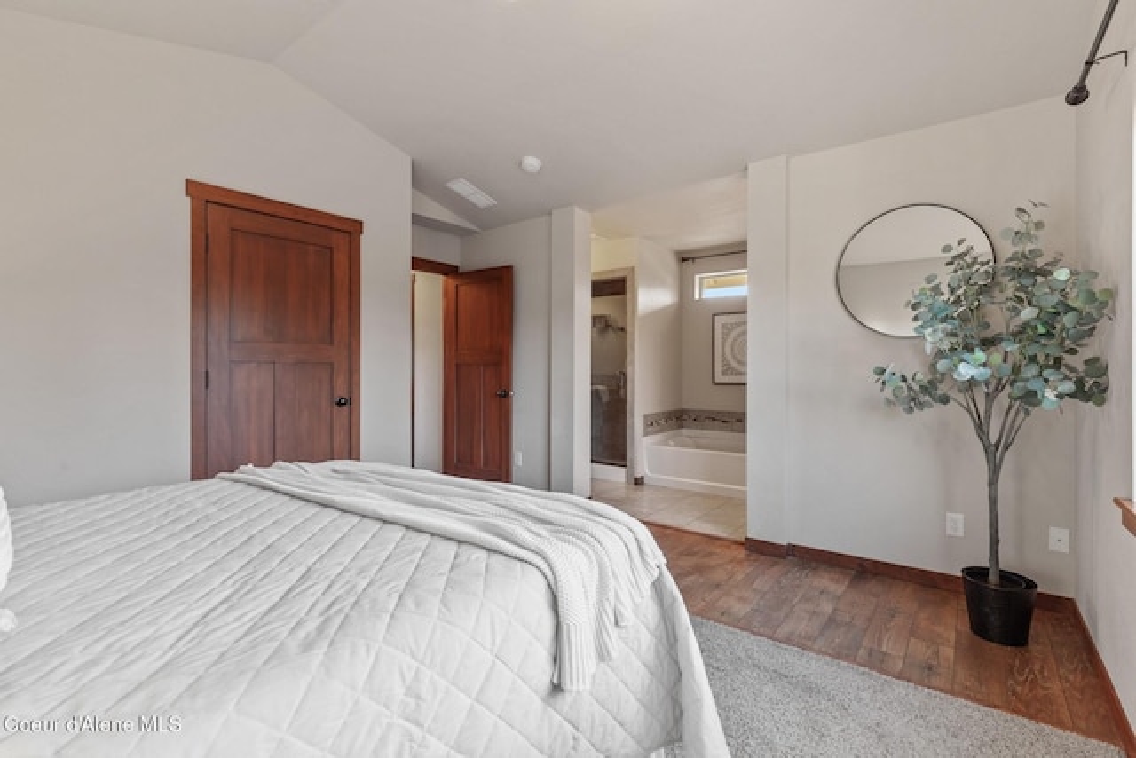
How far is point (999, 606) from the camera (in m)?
2.17
